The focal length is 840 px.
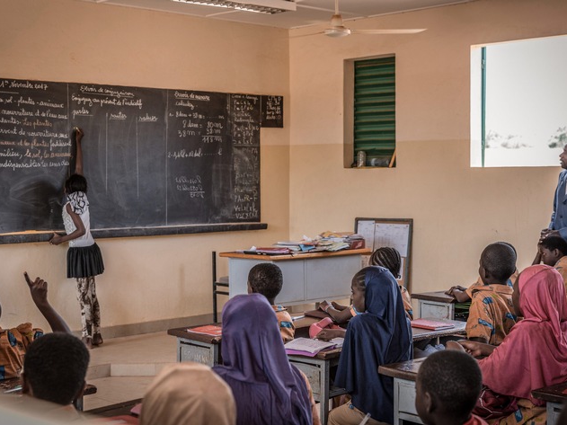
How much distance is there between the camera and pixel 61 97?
7.09 metres

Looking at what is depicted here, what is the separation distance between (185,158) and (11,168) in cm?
180

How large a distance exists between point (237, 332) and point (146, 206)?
503 cm

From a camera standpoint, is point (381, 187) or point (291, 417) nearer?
point (291, 417)

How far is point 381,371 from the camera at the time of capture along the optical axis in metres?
3.71

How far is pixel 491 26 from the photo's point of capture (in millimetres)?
7347

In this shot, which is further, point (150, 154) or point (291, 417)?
point (150, 154)

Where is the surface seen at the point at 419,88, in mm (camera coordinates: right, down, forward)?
(1280, -1170, 7919)

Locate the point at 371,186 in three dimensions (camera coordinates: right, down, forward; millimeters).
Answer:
(876, -259, 8340)

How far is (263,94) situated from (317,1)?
1459 millimetres

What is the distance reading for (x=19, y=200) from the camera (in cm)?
681

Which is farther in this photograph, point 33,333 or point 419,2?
point 419,2

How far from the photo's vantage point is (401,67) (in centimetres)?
803

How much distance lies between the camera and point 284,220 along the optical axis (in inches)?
354

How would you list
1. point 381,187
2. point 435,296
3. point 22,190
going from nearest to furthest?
1. point 435,296
2. point 22,190
3. point 381,187

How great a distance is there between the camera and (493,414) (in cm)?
362

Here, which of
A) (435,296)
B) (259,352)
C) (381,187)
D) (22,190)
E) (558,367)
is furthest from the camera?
(381,187)

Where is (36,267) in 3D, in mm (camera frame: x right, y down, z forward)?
(-2065, 458, 6971)

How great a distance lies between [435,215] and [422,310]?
2.13 metres

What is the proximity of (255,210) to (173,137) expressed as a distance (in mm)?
1273

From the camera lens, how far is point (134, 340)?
7488 mm

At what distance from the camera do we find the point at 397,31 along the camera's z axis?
642 cm

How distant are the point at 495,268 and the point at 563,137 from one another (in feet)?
12.3
